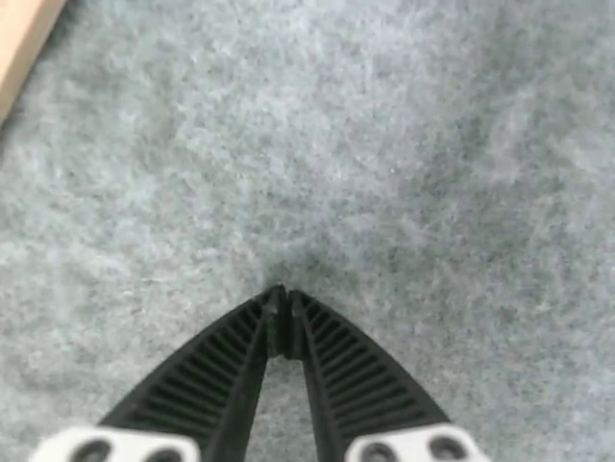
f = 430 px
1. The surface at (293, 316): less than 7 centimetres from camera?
no
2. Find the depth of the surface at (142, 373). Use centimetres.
roughly 12 centimetres
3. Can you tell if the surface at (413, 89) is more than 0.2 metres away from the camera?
no
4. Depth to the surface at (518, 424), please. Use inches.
roughly 5 inches
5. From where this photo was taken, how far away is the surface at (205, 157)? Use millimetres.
roughly 115 millimetres
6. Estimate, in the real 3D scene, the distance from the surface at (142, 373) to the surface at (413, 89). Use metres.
roughly 0.11 metres
